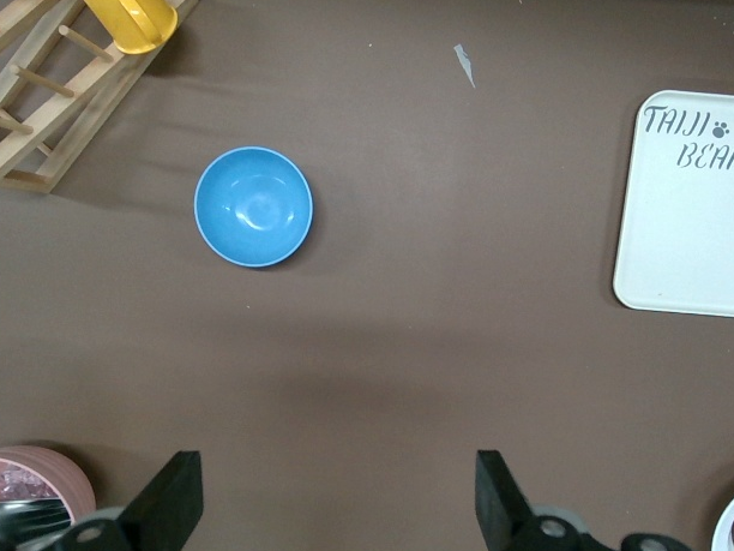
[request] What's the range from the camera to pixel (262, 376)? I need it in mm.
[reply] 599 millimetres
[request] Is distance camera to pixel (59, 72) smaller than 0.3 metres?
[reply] no
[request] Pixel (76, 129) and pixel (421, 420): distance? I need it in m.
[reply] 0.558 metres
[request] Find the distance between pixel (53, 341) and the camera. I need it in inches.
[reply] 23.6 inches
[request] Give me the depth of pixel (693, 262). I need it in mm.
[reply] 575 millimetres
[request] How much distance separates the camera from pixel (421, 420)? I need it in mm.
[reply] 600 millimetres
